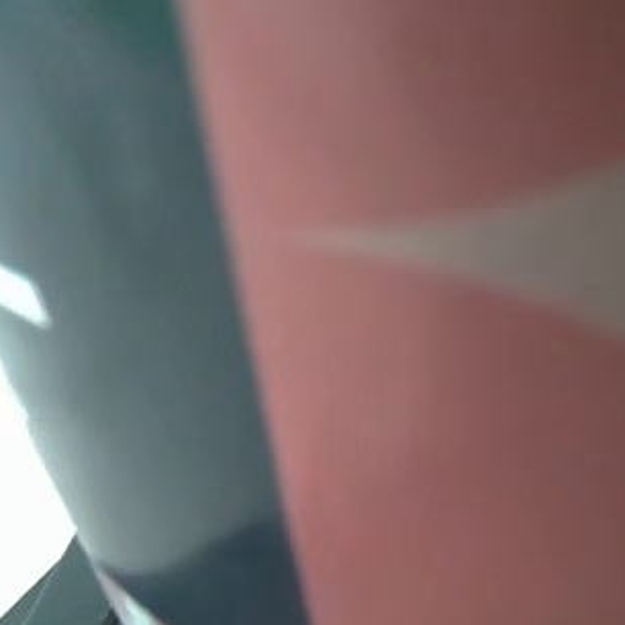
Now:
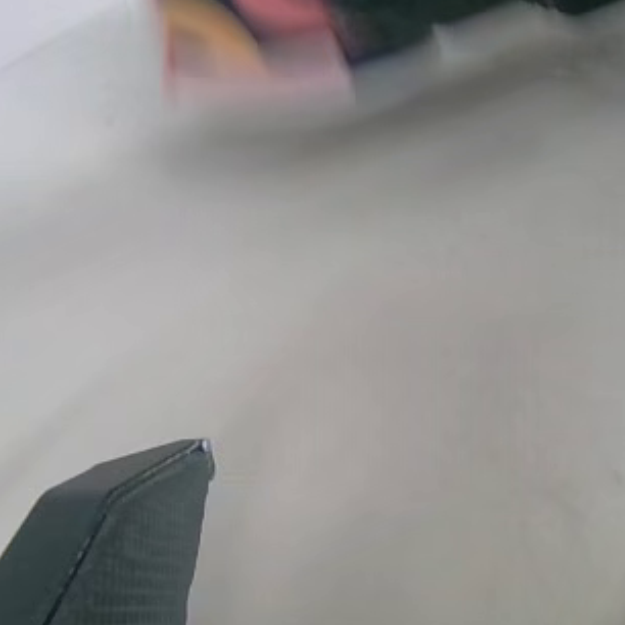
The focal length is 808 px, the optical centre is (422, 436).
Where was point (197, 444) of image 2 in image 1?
out of view
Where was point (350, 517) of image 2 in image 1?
out of view
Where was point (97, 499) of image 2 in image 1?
on the gripper
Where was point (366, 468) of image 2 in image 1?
out of view
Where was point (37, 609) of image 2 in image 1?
on the gripper
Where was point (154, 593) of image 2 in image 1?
on the gripper
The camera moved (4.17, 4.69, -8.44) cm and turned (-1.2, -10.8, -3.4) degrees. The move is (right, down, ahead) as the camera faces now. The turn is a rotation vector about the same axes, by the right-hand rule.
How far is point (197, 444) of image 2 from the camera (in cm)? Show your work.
In image 1: out of view, so can't triangulate
Estimated depth ≈ 10.0 cm
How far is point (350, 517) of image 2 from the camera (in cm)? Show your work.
In image 1: out of view, so can't triangulate
Estimated depth ≈ 12.7 cm
